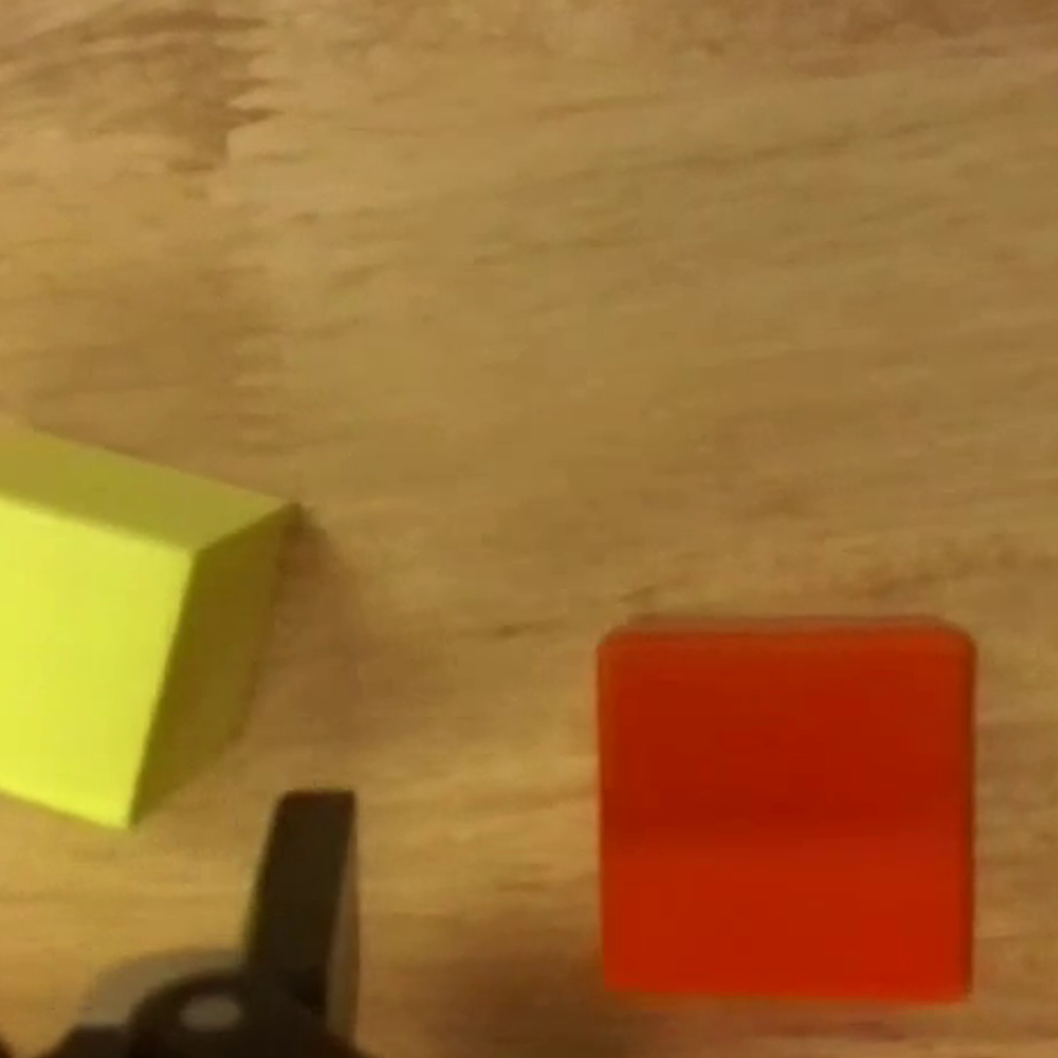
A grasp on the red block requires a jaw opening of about 3.2 centimetres.
